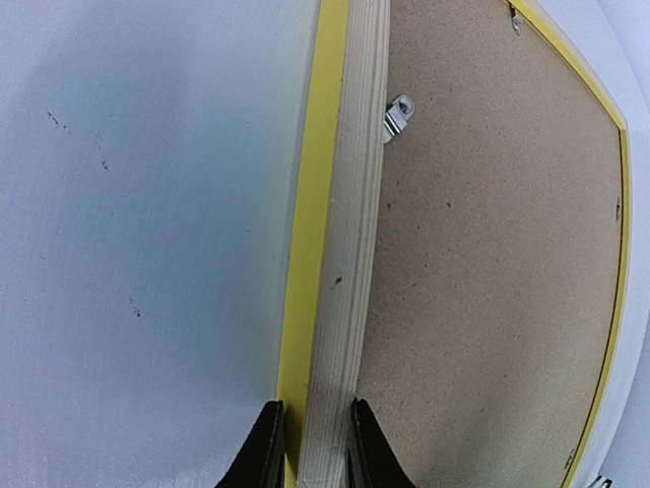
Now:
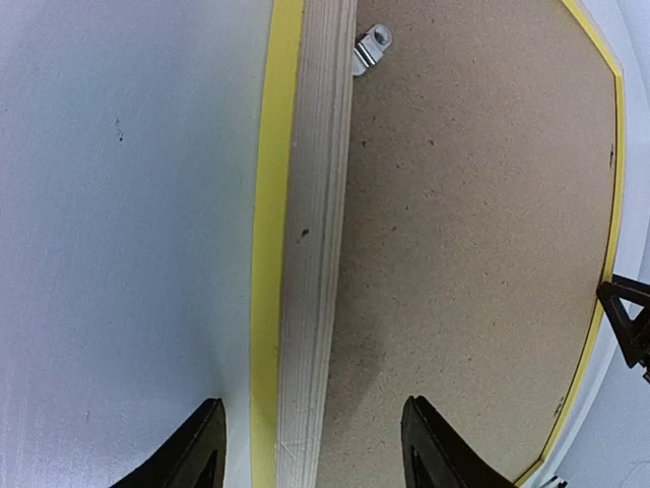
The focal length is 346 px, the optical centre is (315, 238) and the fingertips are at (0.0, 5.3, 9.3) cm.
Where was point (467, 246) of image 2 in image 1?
[480, 301]
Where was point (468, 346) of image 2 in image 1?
[480, 396]
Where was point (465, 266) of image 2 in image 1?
[478, 321]
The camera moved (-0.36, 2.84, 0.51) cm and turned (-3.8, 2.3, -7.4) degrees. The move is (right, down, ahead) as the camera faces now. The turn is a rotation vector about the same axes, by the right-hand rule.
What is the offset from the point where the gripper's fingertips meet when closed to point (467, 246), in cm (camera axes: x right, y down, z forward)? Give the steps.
Match in image 1: (480, 301)
Lens distortion: too large to triangulate
Depth ≈ 13.7 cm
Right of the camera ≈ 6.5 cm
Down from the camera ≈ 0.4 cm
From the fingertips = (right, down, depth) - fingertips = (6.5, 0.4, 13.7) - (0.0, 5.3, 9.3) = (6.5, -4.9, 4.4) cm
Between the fingers? no
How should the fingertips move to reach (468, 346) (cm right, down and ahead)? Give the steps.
Match in image 1: (480, 396)
Lens distortion: too large to triangulate
Depth ≈ 15.3 cm
Right of the camera ≈ 7.6 cm
Down from the camera ≈ 5.3 cm
From the fingertips = (right, down, depth) - fingertips = (7.6, 5.3, 15.3) - (0.0, 5.3, 9.3) = (7.6, 0.0, 6.0) cm
Between the fingers? no
